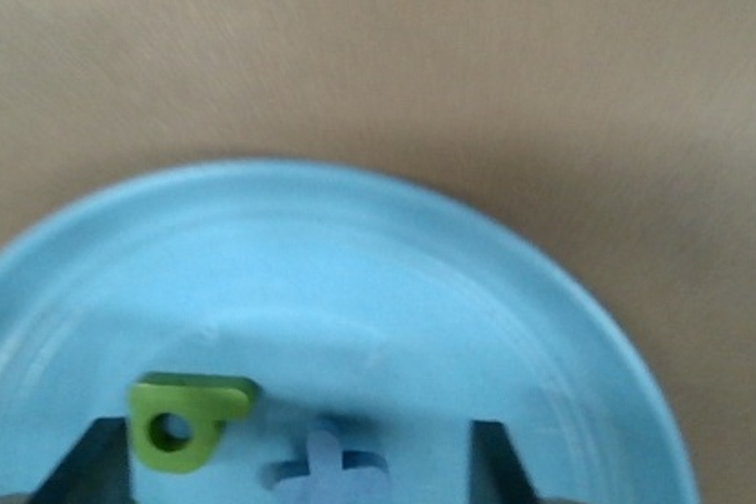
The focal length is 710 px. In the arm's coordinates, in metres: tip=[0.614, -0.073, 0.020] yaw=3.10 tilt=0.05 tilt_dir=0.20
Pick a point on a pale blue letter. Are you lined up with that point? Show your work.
Pale blue letter: pixel (331, 475)
Going straight down, the gripper lands at: (304, 443)
Offset right in the picture ~ 0.006 m
Offset up in the picture ~ -0.009 m
Picture right, in the arm's axes = (cos(yaw), sin(yaw)) = (cos(3.10), sin(3.10)) = (-0.999, 0.042)
Picture up, in the arm's axes = (-sin(yaw), cos(yaw)) = (-0.042, -0.999)
Move = offset right * picture right + offset up * picture up = 0.006 * (-0.999, 0.042) + (-0.009) * (-0.042, -0.999) = (-0.006, 0.009) m
New position = tip + move = (0.614, -0.073) + (-0.006, 0.009) = (0.608, -0.064) m
Length of the move = sqrt((-0.006)**2 + 0.009**2) = 0.011 m
Lined up (within 0.02 m)? 0.011 < 0.02, so yes
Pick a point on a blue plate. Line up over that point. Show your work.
Blue plate: pixel (300, 288)
Going straight down, the gripper lands at: (304, 443)
Offset right in the picture ~ -0.001 m
Offset up in the picture ~ 0.039 m
Picture right, in the arm's axes = (cos(yaw), sin(yaw)) = (cos(3.10), sin(3.10)) = (-0.999, 0.042)
Picture up, in the arm's axes = (-sin(yaw), cos(yaw)) = (-0.042, -0.999)
Move = offset right * picture right + offset up * picture up = -0.001 * (-0.999, 0.042) + 0.039 * (-0.042, -0.999) = (-0.001, -0.039) m
New position = tip + move = (0.614, -0.073) + (-0.001, -0.039) = (0.613, -0.112) m
Length of the move = sqrt((-0.001)**2 + (-0.039)**2) = 0.039 m
Lined up already (within 0.02 m)? 0.039 >= 0.02, so no
